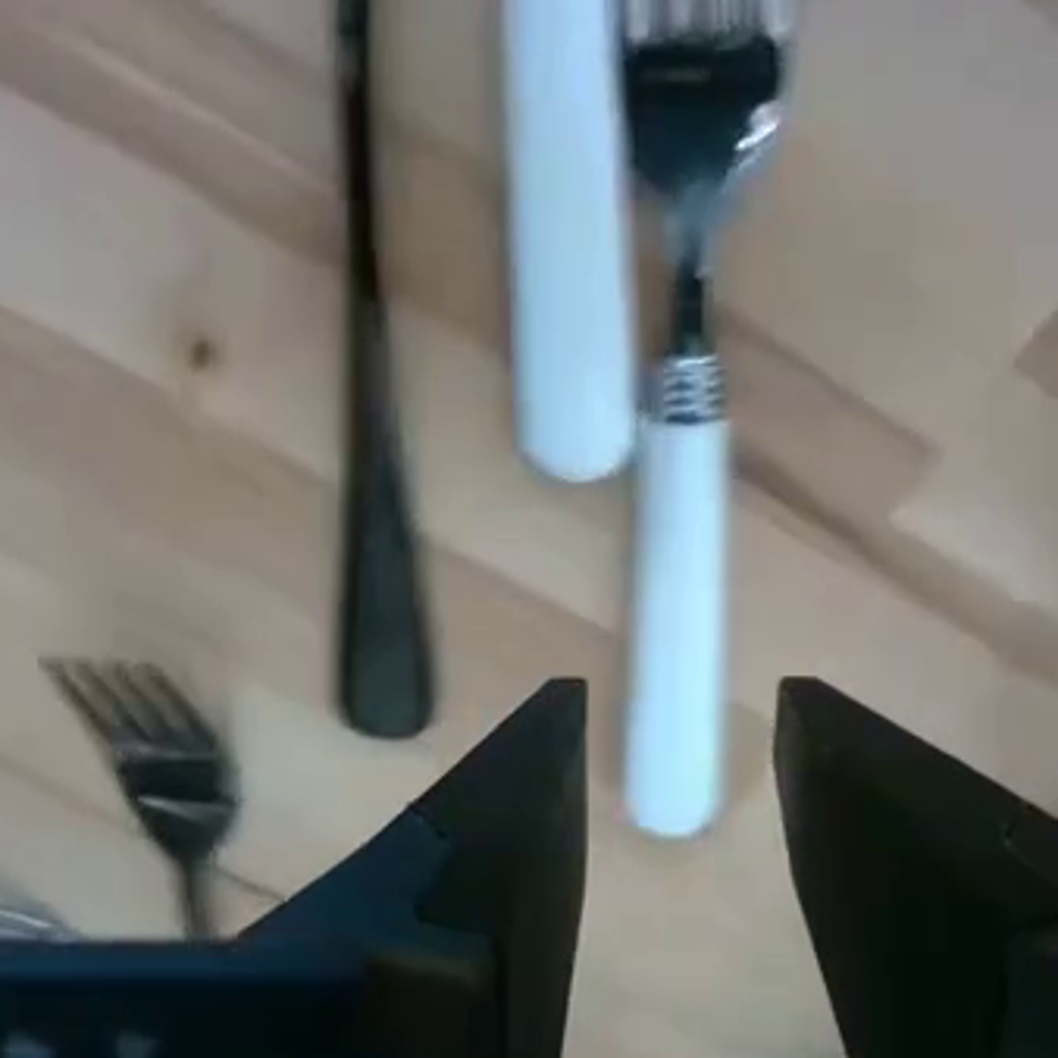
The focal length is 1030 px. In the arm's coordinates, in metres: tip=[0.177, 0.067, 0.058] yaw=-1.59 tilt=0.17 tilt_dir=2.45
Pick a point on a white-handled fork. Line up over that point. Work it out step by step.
White-handled fork: at (680, 627)
Where the gripper would land: (719, 491)
Offset right in the image: about -0.006 m
Offset up in the image: about -0.025 m
Image right, in the arm's axes = (cos(yaw), sin(yaw)) = (cos(-1.59), sin(-1.59)) = (-0.019, -1.000)
Image up, in the arm's axes = (-sin(yaw), cos(yaw)) = (1.000, -0.019)
Move = offset right * image right + offset up * image up = -0.006 * (-0.019, -1.000) + (-0.025) * (1.000, -0.019) = (-0.025, 0.006) m
Target = tip + move = (0.177, 0.067) + (-0.025, 0.006) = (0.152, 0.073) m
Length of the move = sqrt((-0.025)^2 + 0.006^2) = 0.026 m
Lined up already (within 0.02 m)? 0.026 >= 0.02, so no
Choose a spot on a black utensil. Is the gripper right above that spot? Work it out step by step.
Black utensil: at (367, 408)
Where the gripper would land: (719, 491)
Offset right in the image: about -0.057 m
Offset up in the image: about 0.011 m
Image right, in the arm's axes = (cos(yaw), sin(yaw)) = (cos(-1.59), sin(-1.59)) = (-0.019, -1.000)
Image up, in the arm's axes = (-sin(yaw), cos(yaw)) = (1.000, -0.019)
Move = offset right * image right + offset up * image up = -0.057 * (-0.019, -1.000) + 0.011 * (1.000, -0.019) = (0.012, 0.057) m
Target = tip + move = (0.177, 0.067) + (0.012, 0.057) = (0.189, 0.124) m
Length of the move = sqrt(0.012^2 + 0.057^2) = 0.058 m
Lined up (within 0.02 m)? 0.058 >= 0.02, so no
